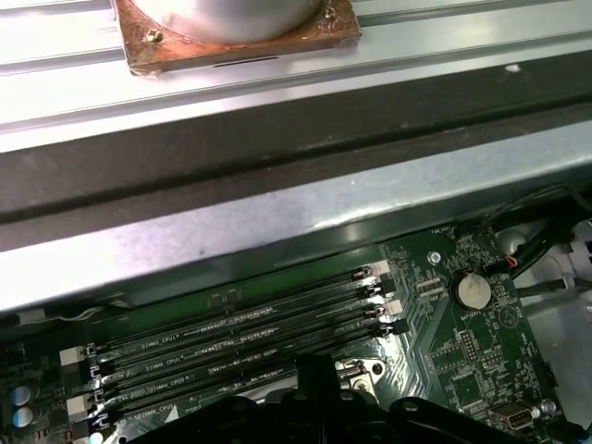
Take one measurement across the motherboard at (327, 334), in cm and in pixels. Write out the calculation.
Physical size ≈ 25.7 cm
Endpoints: (42, 336), (532, 334)
Size in the image = √((532 − 42)² + (336 − 334)²) = 490 px
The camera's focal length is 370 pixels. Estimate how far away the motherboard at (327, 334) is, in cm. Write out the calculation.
Distance from the camera = focal length × physical size ÷ size in the image = 370 × 25.7 ÷ 490 = 19.4 cm
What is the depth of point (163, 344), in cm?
17.7
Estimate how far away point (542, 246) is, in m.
0.23
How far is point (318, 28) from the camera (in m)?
0.25
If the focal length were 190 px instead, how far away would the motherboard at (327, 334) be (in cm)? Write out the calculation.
Distance from the camera = focal length × physical size ÷ size in the image = 190 × 25.7 ÷ 490 = 10.0 cm
